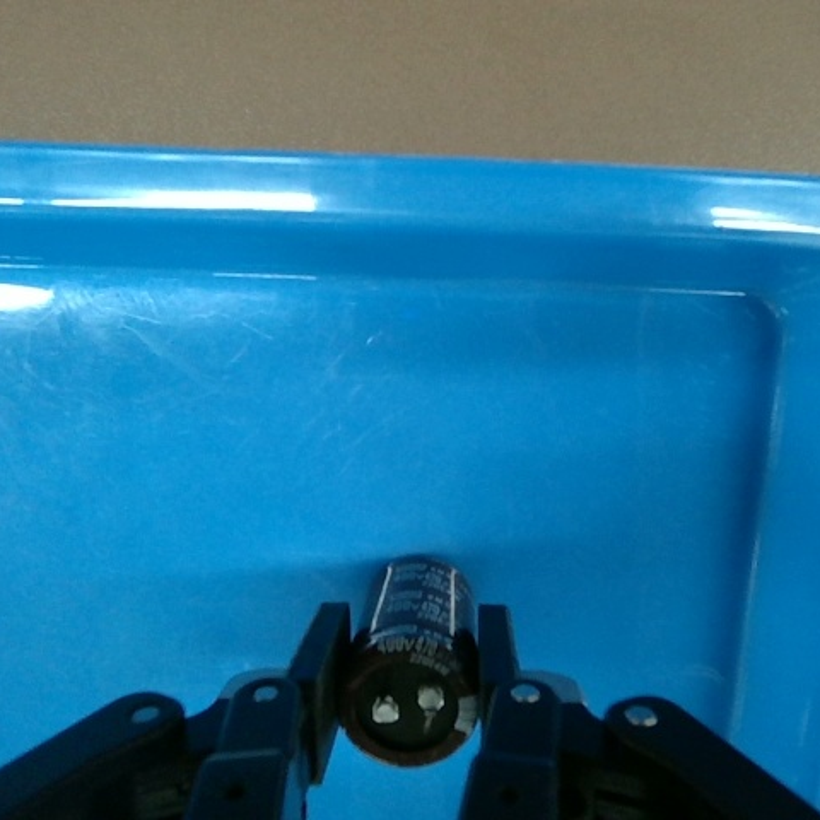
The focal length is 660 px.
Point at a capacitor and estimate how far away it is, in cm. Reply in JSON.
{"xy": [407, 709], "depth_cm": 13.6}
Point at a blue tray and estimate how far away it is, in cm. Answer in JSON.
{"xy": [210, 383], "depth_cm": 16.9}
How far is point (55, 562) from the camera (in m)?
0.177
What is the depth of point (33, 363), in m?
0.167
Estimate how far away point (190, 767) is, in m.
0.106
